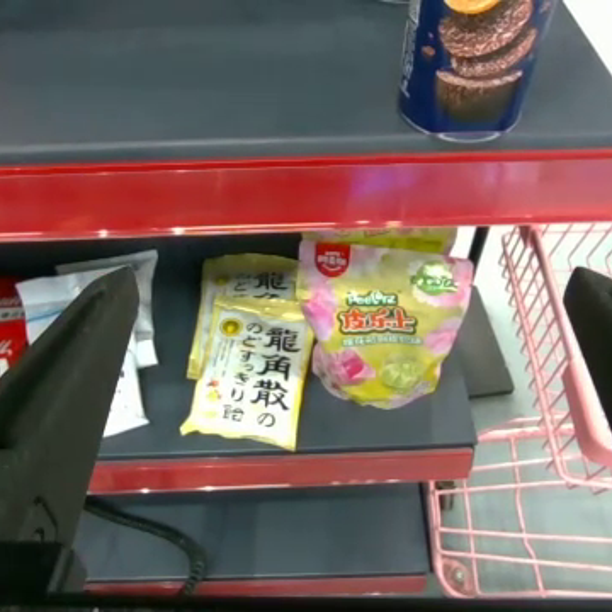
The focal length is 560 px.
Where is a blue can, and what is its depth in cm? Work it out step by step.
Pixel: (471, 36)
Edges: (403, 70), (532, 70)
Span in pixels = 532 - 403 = 129 px
True span ≈ 6.1 cm
Depth = focal length · true span / span in pixels = 560 · 6.1 / 129 = 26.5 cm
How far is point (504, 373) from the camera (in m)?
1.195
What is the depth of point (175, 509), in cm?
97.7
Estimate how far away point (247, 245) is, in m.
0.776
